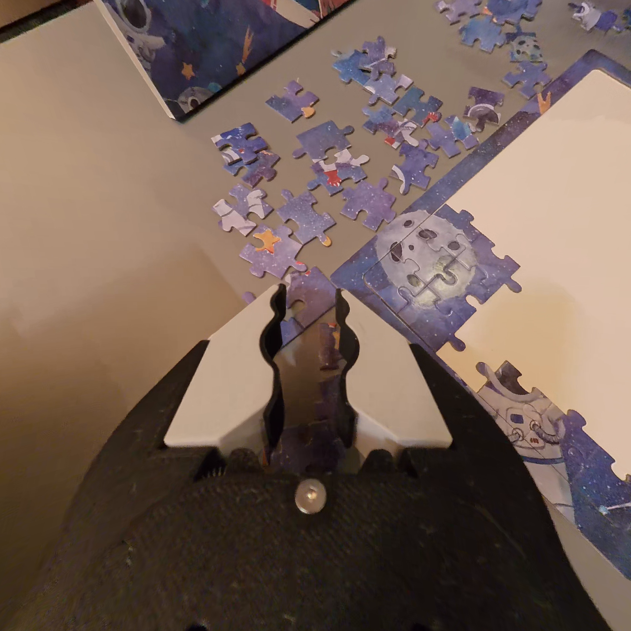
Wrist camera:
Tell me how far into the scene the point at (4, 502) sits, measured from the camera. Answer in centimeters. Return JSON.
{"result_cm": 13.1}

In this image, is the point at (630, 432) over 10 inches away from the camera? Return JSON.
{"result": false}

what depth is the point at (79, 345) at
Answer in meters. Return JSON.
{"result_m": 0.151}

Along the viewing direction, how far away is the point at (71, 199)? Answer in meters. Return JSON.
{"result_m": 0.174}

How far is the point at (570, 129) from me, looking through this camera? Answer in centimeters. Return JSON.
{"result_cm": 19.8}

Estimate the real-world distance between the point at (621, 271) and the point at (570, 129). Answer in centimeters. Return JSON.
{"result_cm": 11.5}

